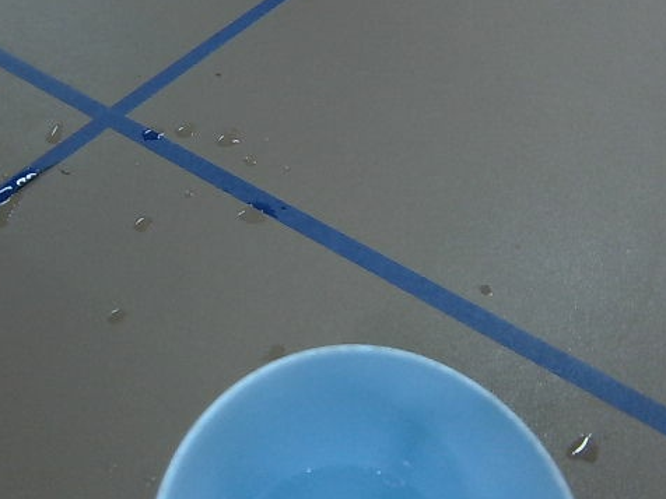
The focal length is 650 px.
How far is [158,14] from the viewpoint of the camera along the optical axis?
0.357m

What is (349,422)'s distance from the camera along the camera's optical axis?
156mm

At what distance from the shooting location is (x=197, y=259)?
0.252 m

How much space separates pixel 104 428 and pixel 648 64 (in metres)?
0.314

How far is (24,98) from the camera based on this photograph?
1.010ft

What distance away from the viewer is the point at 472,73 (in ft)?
1.094

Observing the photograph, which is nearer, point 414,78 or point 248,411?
point 248,411

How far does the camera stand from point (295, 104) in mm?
313

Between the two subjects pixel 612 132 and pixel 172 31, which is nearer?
pixel 612 132

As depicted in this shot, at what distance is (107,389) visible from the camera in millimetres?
216

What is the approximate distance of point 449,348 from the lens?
0.764 feet

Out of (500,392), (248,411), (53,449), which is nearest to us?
(248,411)

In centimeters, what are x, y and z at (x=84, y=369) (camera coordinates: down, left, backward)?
(4.2, 8.7, -22.0)

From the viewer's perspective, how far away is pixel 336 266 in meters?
0.254

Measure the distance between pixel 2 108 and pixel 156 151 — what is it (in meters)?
0.084

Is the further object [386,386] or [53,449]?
[53,449]

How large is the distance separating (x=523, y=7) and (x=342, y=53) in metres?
0.113

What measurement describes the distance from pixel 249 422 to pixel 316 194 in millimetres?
150

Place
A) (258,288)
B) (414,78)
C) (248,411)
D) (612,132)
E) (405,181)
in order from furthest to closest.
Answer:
(414,78)
(612,132)
(405,181)
(258,288)
(248,411)

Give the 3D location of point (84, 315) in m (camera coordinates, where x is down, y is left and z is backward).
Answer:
(0.024, 0.092, -0.234)

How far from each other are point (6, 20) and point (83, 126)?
0.108 metres

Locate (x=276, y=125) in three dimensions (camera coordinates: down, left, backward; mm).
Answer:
(-59, 27, -304)

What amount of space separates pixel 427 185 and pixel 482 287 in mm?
56
